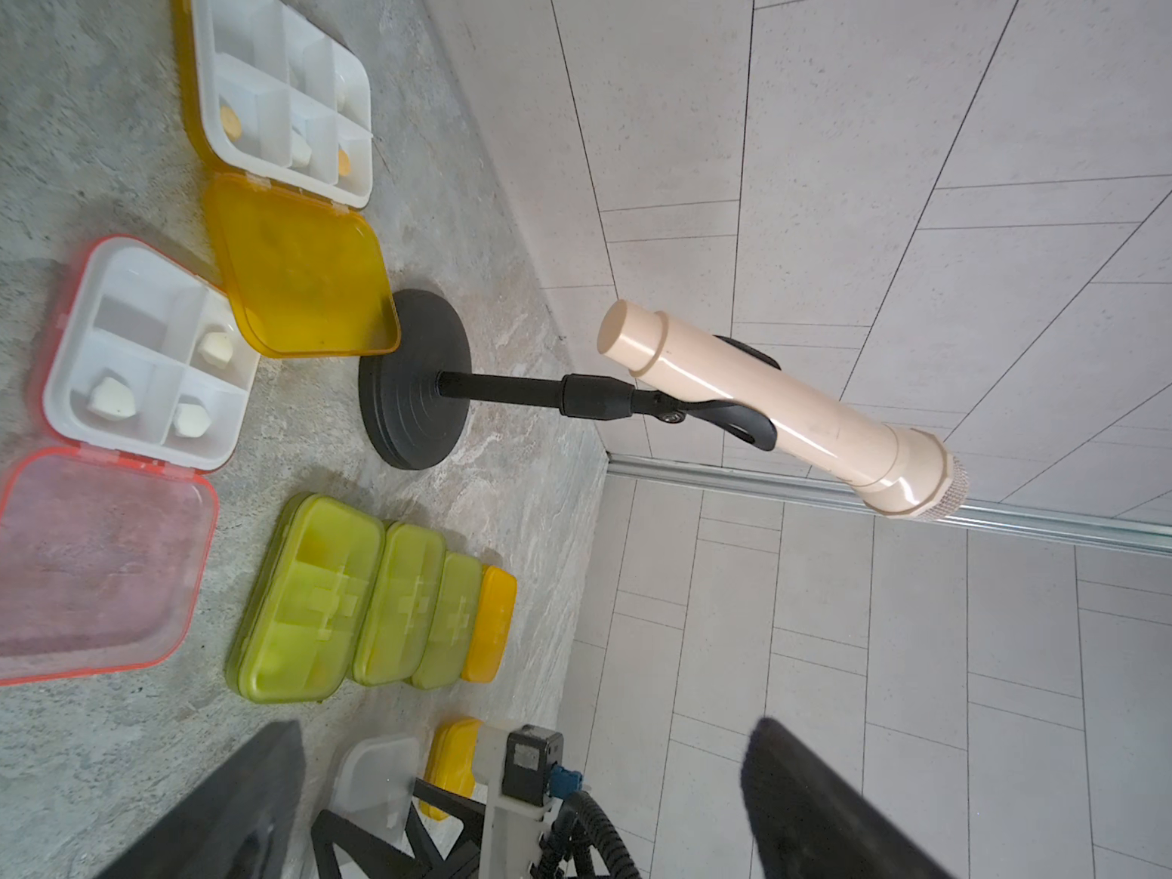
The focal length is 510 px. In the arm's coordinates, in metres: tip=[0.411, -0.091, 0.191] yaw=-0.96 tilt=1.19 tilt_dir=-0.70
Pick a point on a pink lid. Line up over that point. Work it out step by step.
Pink lid: at (92, 562)
Where the gripper would land: (13, 572)
Gap right in the picture ≈ 0.021 m
Gap up in the picture ≈ -0.006 m
Picture right, in the arm's axes = (cos(yaw), sin(yaw)) = (cos(-0.96), sin(-0.96)) = (0.574, -0.819)
Picture up, in the arm's axes = (-sin(yaw), cos(yaw)) = (0.819, 0.574)
Move = gap right × picture right + gap up × picture up = 0.021 × (0.574, -0.819) + (-0.006) × (0.819, 0.574) = (0.007, -0.021) m
Goal = tip + move = (0.411, -0.091) + (0.007, -0.021) = (0.418, -0.112) m
Length of the move = √(0.007² + (-0.021)²) = 0.022 m
Lined up already (within 0.02 m)? 0.022 ≥ 0.02, so no
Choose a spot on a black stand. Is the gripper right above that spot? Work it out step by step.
Black stand: at (419, 383)
Where the gripper would land: (13, 572)
Gap right in the picture ≈ 0.198 m
Gap up in the picture ≈ 0.036 m
Picture right, in the arm's axes = (cos(yaw), sin(yaw)) = (cos(-0.96), sin(-0.96)) = (0.574, -0.819)
Picture up, in the arm's axes = (-sin(yaw), cos(yaw)) = (0.819, 0.574)
Move = gap right × picture right + gap up × picture up = 0.198 × (0.574, -0.819) + 0.036 × (0.819, 0.574) = (0.143, -0.141) m
Goal = tip + move = (0.411, -0.091) + (0.143, -0.141) = (0.554, -0.232) m
Length of the move = √(0.143² + (-0.141)²) = 0.201 m
Lined up (within 0.02 m)? 0.201 ≥ 0.02, so no
